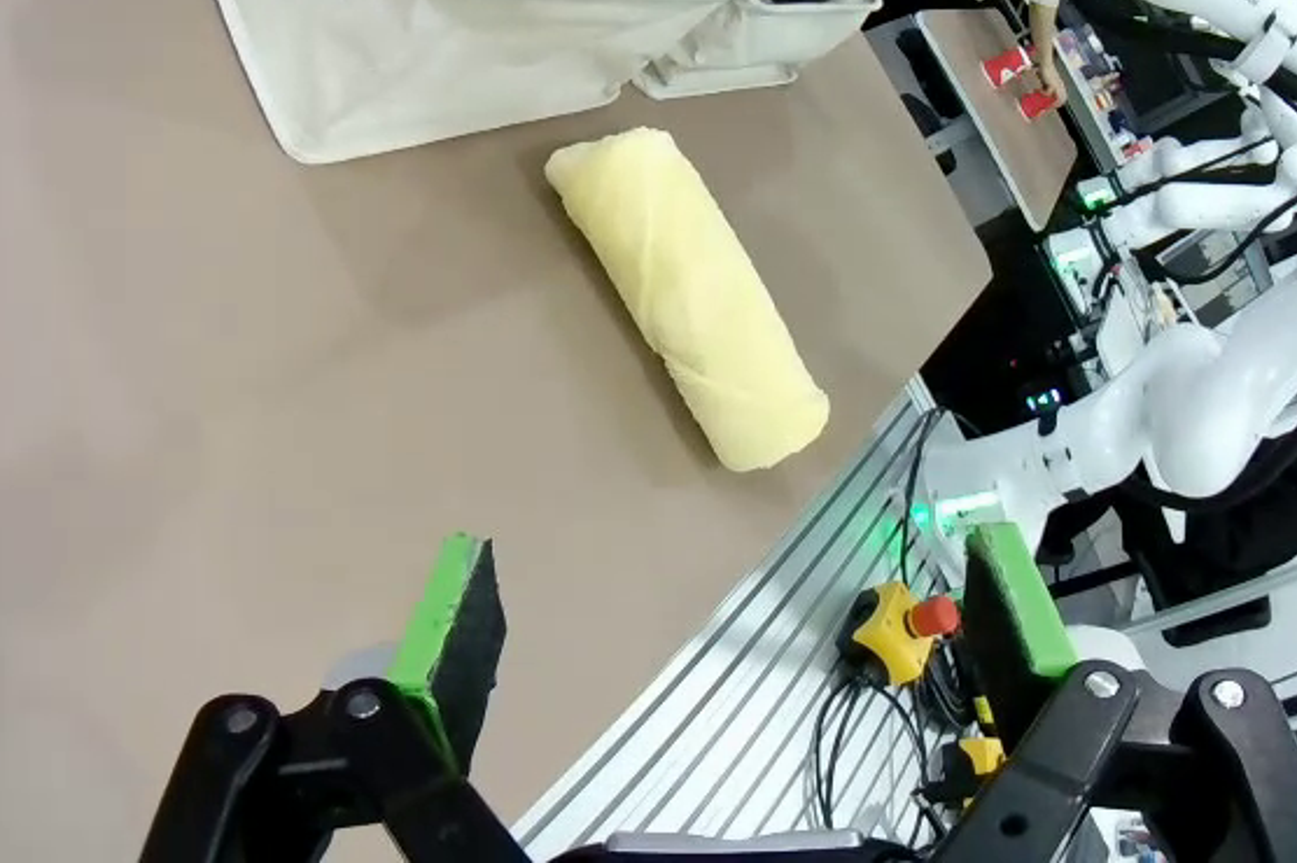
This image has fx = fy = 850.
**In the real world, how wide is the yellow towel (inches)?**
Approx. 3.0 inches.

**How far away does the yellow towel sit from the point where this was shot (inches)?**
Approx. 19.0 inches.

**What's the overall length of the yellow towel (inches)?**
Approx. 8.3 inches.

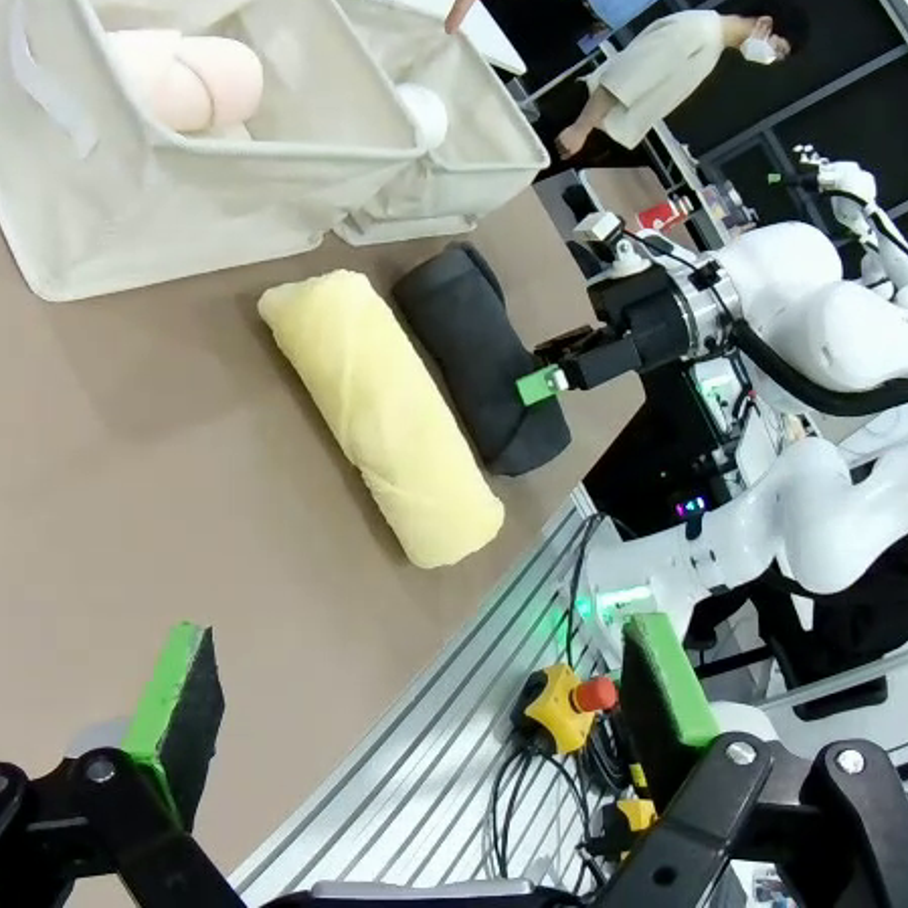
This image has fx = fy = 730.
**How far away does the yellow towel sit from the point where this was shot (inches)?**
Approx. 19.0 inches.

